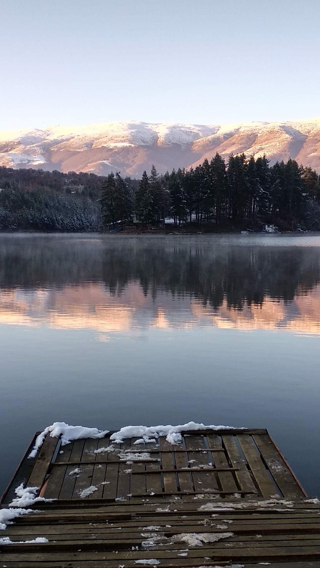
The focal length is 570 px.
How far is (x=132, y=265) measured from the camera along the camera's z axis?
178 ft

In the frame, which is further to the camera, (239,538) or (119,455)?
(119,455)

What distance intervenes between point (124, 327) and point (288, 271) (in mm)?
28185

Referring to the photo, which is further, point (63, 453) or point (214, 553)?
point (63, 453)

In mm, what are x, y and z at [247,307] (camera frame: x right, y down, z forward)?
(4490, 1226, 29049)

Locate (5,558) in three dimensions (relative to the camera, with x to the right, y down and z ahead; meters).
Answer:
(-1.77, 3.15, 6.43)

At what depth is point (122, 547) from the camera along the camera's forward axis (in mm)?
6613

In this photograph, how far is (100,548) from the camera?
6636 mm

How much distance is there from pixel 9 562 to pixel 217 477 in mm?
3866

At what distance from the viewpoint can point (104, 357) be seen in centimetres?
1860

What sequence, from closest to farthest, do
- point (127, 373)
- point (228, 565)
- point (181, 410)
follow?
point (228, 565)
point (181, 410)
point (127, 373)

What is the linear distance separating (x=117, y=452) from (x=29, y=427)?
2822 mm

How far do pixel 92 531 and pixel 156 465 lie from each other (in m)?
2.73

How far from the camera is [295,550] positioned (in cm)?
654

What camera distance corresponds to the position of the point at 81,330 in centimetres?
2303

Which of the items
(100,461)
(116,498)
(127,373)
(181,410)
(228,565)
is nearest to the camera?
(228,565)

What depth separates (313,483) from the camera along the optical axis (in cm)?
947

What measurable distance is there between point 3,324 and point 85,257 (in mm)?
40913

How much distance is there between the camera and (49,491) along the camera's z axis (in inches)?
339

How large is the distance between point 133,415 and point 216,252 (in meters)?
60.9

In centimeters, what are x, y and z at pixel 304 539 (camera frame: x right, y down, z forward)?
(178, 316, 686)

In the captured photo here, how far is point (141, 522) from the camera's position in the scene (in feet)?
24.0

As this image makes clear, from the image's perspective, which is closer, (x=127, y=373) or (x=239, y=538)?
(x=239, y=538)
